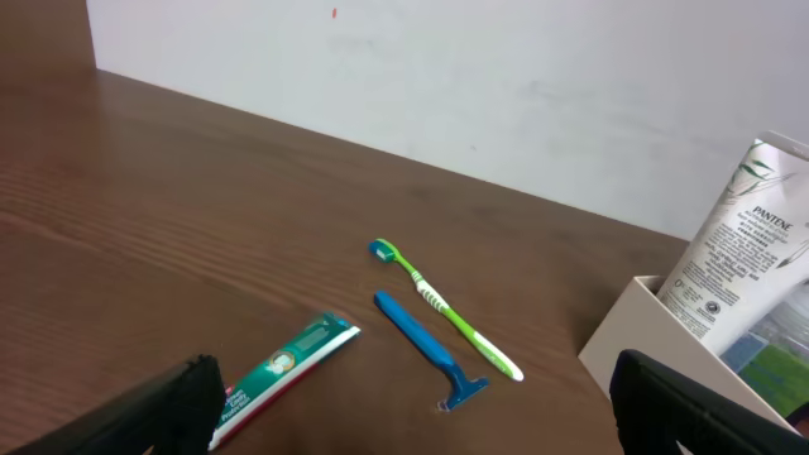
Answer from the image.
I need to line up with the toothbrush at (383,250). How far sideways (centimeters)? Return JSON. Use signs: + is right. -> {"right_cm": -2.4}
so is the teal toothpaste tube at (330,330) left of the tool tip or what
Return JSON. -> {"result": true}
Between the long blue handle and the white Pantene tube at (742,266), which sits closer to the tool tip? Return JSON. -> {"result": "long blue handle"}
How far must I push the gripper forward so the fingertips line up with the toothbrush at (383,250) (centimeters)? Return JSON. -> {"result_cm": 27.7}
